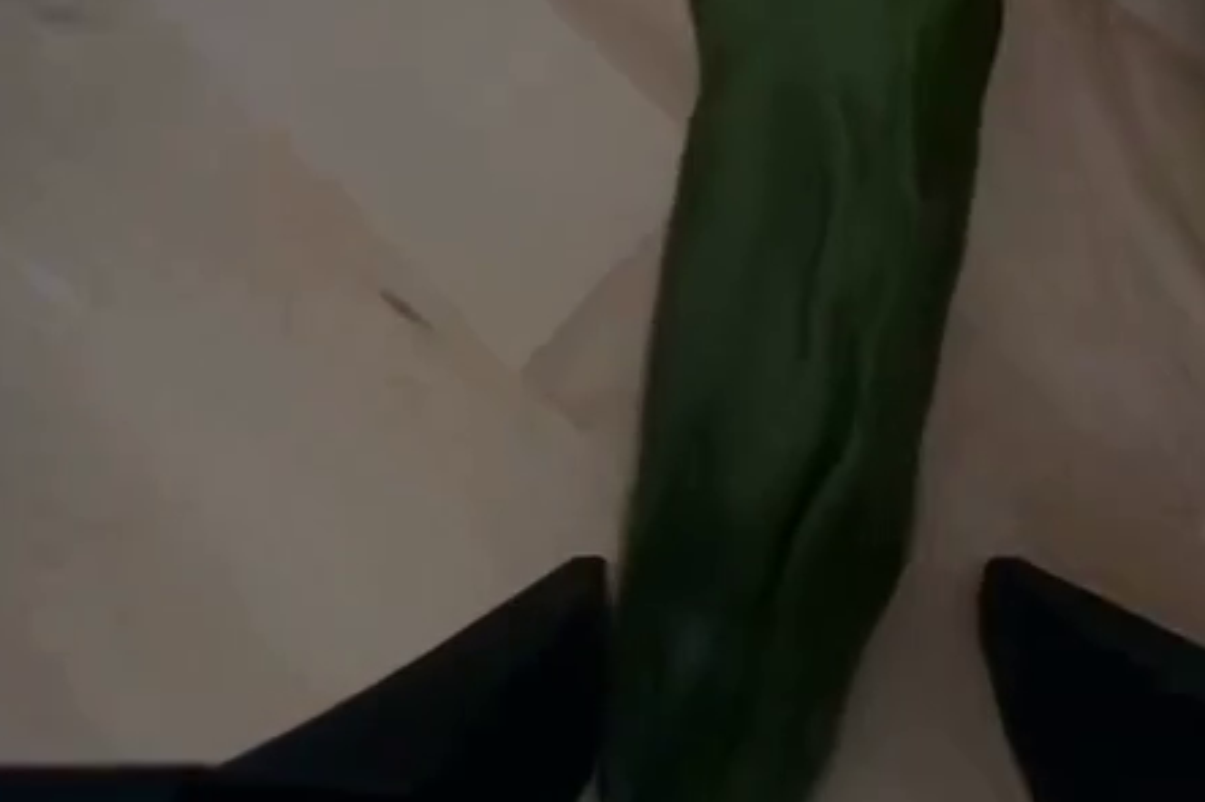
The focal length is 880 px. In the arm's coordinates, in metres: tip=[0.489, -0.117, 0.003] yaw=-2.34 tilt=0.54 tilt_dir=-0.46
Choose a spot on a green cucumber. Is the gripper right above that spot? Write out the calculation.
Green cucumber: pixel (809, 362)
Going straight down, the gripper lands at: (813, 604)
Gap right in the image ≈ 0.002 m
Gap up in the image ≈ 0.025 m
Image right, in the arm's axes = (cos(yaw), sin(yaw)) = (cos(-2.34), sin(-2.34)) = (-0.696, -0.718)
Image up, in the arm's axes = (-sin(yaw), cos(yaw)) = (0.718, -0.696)
Move = gap right × image right + gap up × image up = 0.002 × (-0.696, -0.718) + 0.025 × (0.718, -0.696) = (0.017, -0.019) m
New position = tip + move = (0.489, -0.117) + (0.017, -0.019) = (0.506, -0.136) m
Distance to move = √(0.017² + (-0.019)²) = 0.025 m
Lined up (within 0.02 m)? 0.025 ≥ 0.02, so no
